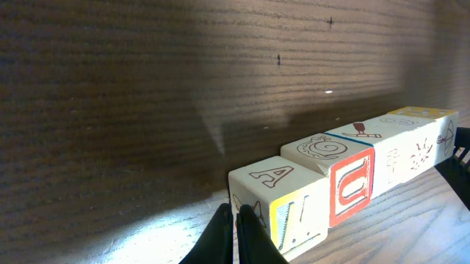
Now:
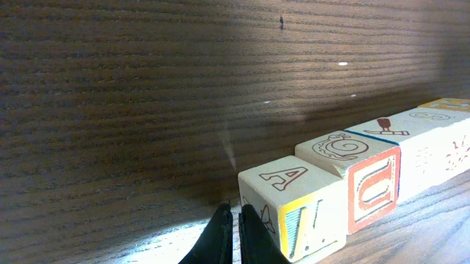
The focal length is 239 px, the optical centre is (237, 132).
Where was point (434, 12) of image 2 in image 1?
[401, 46]
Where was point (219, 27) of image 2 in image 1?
[227, 65]
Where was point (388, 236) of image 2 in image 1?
[367, 240]
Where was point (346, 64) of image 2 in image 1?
[331, 92]
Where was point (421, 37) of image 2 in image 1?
[392, 67]
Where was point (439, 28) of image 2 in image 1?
[406, 59]
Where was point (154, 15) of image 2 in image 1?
[173, 56]
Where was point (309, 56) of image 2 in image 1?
[301, 87]
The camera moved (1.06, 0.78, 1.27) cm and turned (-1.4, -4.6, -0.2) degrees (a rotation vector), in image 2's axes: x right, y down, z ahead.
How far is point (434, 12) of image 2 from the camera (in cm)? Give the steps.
In image 1: (401, 46)
Lens distortion: small
Corrected for the turn = (401, 46) rotated by (1.4, 4.6, 0.2) degrees = (433, 34)
Parallax in y = 34 - 12 = 22 px
Pixels from centre = 34 - 132 = -98 px
Depth = (focal length × move down - pixels from centre × move ahead) / parallax = (239 × 0.78 - (-98) × 1.27) / 22 = (186.42 - (-124.46)) / 22 = 310.88 / 22 = 14.1 cm
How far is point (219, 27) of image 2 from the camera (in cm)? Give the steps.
In image 1: (227, 65)
Lens distortion: small
Corrected for the turn = (227, 65) rotated by (1.4, 4.6, 0.2) degrees = (246, 59)
Parallax in y = 59 - 27 = 32 px
Pixels from centre = 59 - 132 = -73 px
Depth = (focal length × move down - pixels from centre × move ahead) / parallax = (239 × 0.78 - (-73) × 1.27) / 32 = (186.42 - (-92.71)) / 32 = 279.13 / 32 = 8.7 cm
